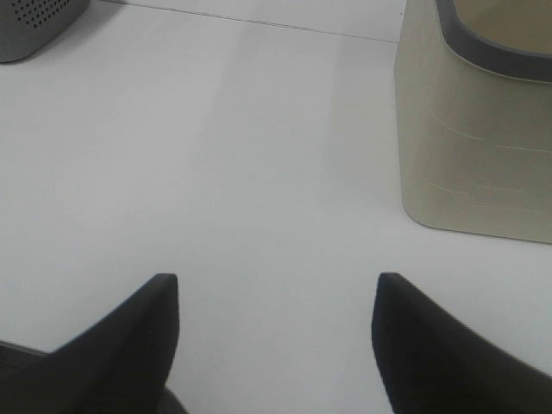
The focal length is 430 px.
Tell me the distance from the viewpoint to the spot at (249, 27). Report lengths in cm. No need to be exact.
About 67cm.

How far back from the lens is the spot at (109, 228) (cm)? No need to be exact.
About 43cm.

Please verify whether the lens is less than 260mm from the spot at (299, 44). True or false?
False.

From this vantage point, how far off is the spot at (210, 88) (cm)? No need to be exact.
About 57cm.

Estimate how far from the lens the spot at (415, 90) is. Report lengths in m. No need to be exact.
About 0.43m.

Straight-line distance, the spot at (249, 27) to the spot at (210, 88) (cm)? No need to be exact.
About 16cm.

